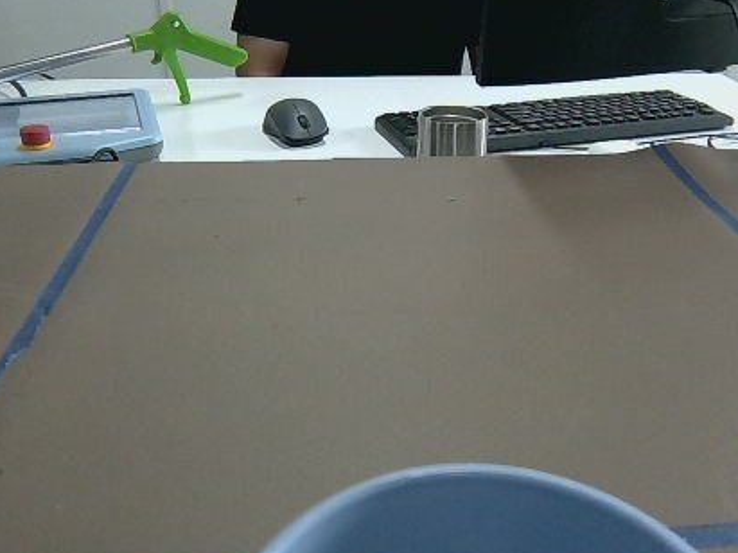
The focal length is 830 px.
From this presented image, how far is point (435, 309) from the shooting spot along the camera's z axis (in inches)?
16.54

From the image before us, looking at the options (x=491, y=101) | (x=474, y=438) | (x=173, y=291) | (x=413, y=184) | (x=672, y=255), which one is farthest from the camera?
(x=491, y=101)

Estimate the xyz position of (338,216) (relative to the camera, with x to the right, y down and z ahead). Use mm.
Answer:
(-19, -38, 529)

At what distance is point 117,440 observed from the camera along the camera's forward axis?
330mm

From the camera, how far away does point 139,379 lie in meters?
0.369

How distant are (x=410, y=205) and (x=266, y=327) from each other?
0.172 meters

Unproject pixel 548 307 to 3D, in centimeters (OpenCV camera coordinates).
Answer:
(9.2, 1.6, 42.0)

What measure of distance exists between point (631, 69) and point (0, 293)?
21.29 inches

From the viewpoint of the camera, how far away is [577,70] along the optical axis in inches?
27.55

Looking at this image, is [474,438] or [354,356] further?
[354,356]

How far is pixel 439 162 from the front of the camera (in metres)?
0.616

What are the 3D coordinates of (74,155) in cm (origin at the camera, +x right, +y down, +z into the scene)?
(-29.8, -12.4, 86.4)

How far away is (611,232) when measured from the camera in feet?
1.647

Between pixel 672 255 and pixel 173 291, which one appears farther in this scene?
pixel 672 255

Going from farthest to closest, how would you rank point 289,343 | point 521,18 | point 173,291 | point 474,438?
point 521,18 → point 173,291 → point 289,343 → point 474,438

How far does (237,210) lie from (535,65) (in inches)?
11.71

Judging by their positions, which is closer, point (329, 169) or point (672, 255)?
point (672, 255)

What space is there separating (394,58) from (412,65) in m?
0.037

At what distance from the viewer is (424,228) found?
0.510 meters

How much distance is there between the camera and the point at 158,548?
27.9 centimetres

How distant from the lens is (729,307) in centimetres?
41.7

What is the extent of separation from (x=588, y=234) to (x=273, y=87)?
81.1 centimetres

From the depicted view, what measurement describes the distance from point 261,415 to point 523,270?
18.3cm
